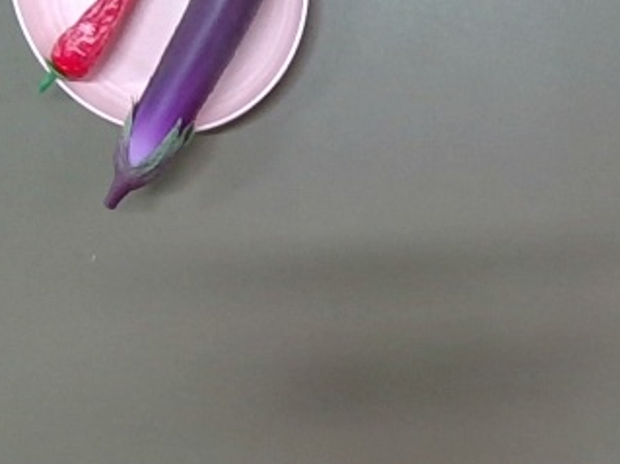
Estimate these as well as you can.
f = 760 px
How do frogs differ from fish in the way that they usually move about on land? Frogs can hop or walk on land using their legs, whereas most fish cannot.
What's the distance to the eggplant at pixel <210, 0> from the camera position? 48.9 centimetres
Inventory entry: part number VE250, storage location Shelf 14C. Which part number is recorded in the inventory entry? VE250
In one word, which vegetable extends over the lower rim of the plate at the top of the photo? Eggplant
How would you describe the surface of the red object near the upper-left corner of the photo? Its surface is glossy and appears wrinkled, with lighter patches.
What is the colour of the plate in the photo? Pale pink
